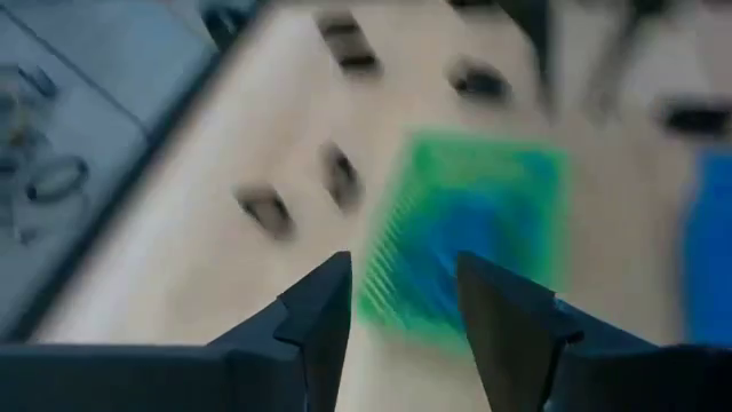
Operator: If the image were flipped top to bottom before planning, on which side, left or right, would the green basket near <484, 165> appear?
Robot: Right.
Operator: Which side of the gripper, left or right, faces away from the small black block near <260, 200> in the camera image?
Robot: Right.
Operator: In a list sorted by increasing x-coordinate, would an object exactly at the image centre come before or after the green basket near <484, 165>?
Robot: Before.
